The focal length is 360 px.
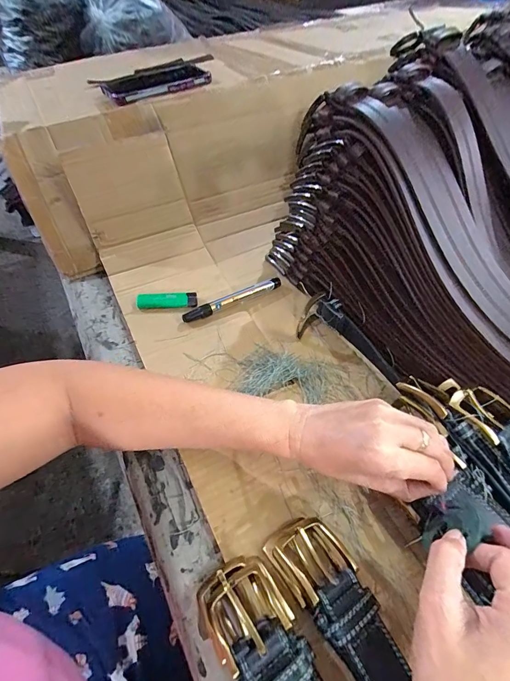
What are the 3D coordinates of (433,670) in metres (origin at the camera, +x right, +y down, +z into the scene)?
(0.098, 0.182, 0.196)

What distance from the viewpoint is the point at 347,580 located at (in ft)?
0.878

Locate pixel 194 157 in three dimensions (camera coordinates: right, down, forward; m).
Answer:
(-0.095, -0.288, 0.560)

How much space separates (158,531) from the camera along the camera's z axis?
1.019 ft

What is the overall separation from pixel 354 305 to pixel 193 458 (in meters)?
0.260

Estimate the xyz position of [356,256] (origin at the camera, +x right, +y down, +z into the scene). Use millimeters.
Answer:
(121, -101, 425)

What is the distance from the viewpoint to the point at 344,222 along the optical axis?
0.409m

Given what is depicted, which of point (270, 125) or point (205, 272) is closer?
point (205, 272)

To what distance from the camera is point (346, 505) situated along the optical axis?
32.9 cm

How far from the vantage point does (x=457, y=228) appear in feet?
1.259

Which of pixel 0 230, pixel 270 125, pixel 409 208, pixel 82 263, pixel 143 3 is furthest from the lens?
pixel 0 230

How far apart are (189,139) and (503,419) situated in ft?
1.834

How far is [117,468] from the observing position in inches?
45.54

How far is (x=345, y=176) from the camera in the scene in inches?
15.09

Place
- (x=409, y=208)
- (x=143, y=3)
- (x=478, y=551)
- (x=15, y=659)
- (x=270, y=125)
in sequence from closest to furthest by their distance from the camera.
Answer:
1. (x=478, y=551)
2. (x=15, y=659)
3. (x=409, y=208)
4. (x=270, y=125)
5. (x=143, y=3)

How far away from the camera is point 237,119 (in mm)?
571

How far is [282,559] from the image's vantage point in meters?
0.291

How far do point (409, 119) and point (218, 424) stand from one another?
0.378 metres

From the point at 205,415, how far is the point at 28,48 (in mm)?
1254

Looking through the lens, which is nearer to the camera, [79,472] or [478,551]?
[478,551]

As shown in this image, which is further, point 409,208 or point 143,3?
point 143,3

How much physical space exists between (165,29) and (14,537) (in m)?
1.468

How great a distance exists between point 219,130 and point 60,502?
112.3 centimetres
